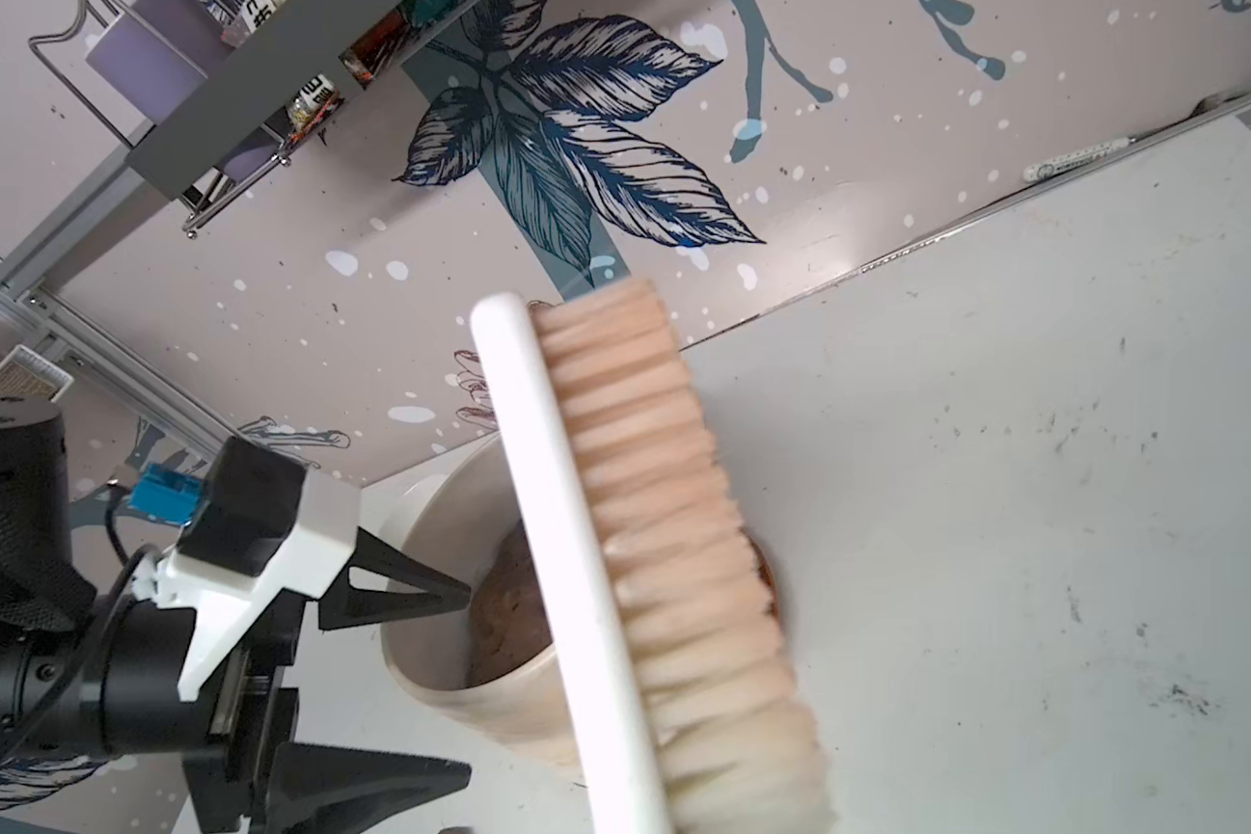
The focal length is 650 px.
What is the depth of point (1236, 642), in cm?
33.1
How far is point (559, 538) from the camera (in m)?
0.087
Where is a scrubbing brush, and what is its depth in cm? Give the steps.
Location: (694, 728)
Edge pixels: (558, 654), (768, 609)
Apparent size = √((768 - 558)² + (654 - 609)²) = 215 px
True size ≈ 3.0 cm
Depth = focal length × true size / apparent size = 650 × 3.0 / 215 = 9.1 cm
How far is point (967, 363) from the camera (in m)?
0.511
